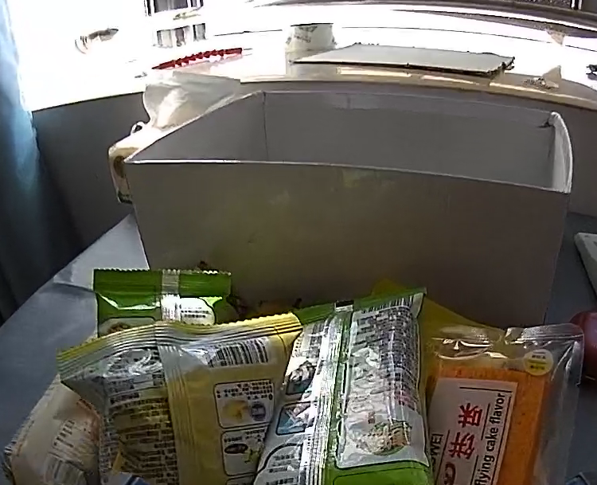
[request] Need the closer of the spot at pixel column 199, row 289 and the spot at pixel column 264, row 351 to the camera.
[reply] spot at pixel column 264, row 351
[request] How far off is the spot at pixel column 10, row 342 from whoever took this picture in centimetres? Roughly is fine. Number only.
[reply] 36
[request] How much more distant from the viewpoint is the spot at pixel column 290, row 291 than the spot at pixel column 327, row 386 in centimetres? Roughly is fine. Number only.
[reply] 14
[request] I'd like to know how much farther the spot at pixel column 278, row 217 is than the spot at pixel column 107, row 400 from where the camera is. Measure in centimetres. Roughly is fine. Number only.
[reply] 14
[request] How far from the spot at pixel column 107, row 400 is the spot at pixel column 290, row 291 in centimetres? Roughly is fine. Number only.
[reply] 18
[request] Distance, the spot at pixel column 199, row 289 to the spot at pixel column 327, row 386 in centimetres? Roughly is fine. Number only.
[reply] 11
